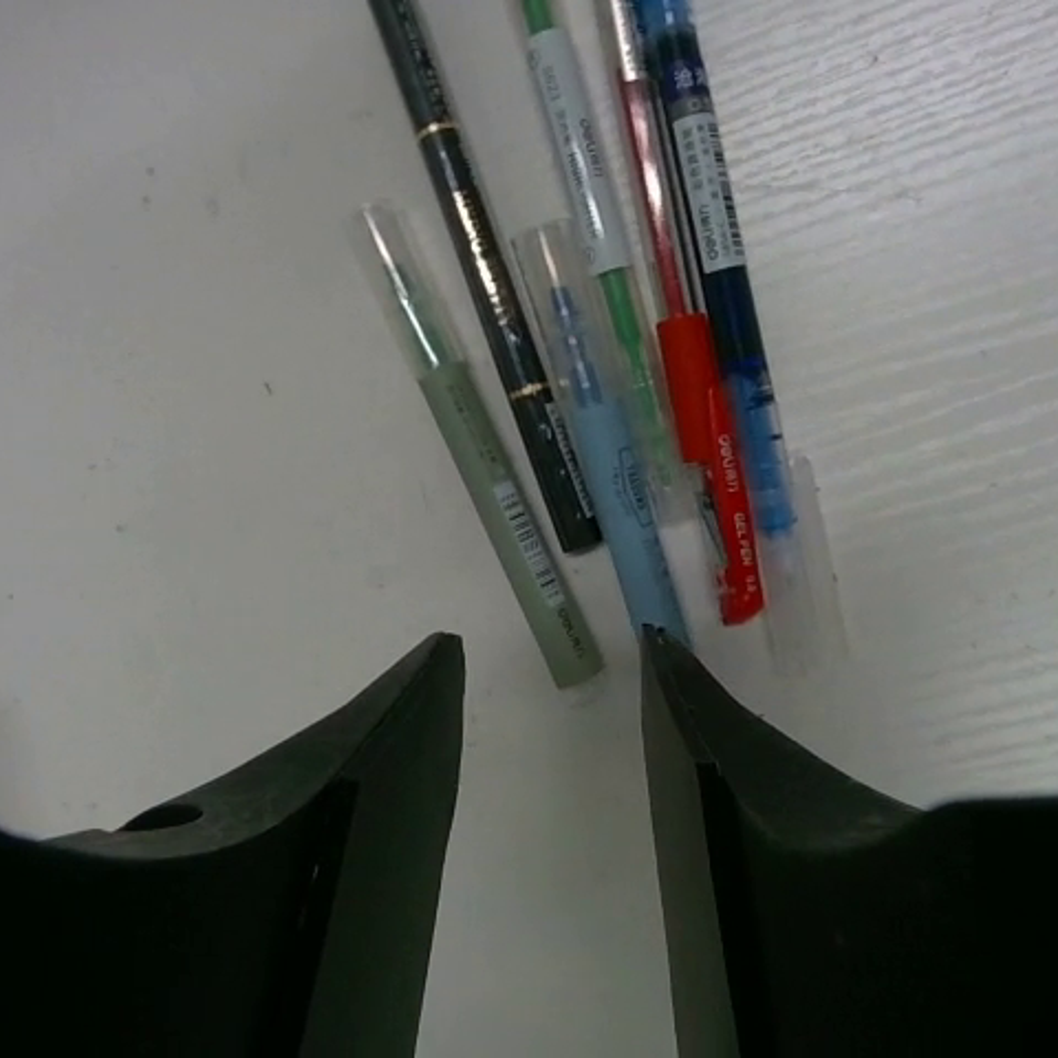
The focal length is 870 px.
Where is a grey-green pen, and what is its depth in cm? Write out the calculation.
Position in the image: (424, 329)
Opposite edges: (366, 206), (583, 679)
Span in the image = √((583 − 366)² + (679 − 206)²) = 520 px
True span ≈ 11.7 cm
Depth = focal length × true span / span in the image = 870 × 11.7 / 520 = 19.6 cm
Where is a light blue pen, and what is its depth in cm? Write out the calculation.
Position in the image: (580, 347)
Opposite edges: (576, 445), (631, 429)
Span in the image = √((631 − 576)² + (445 − 429)²) = 57 px
True span ≈ 1.2 cm
Depth = focal length × true span / span in the image = 870 × 1.2 / 57 = 18.3 cm
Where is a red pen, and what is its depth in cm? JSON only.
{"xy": [702, 413], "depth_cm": 17.6}
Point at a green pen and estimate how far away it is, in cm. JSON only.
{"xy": [556, 67], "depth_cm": 17.3}
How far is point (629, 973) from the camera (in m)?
0.213
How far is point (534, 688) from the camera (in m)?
0.205
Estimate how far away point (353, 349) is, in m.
0.202
